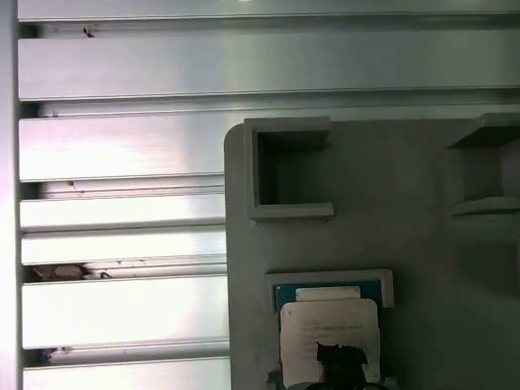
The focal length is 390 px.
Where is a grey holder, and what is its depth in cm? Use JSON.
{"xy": [511, 152], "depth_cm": 18.2}
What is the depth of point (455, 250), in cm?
18.9
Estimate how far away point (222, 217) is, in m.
0.191
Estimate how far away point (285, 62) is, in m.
0.196
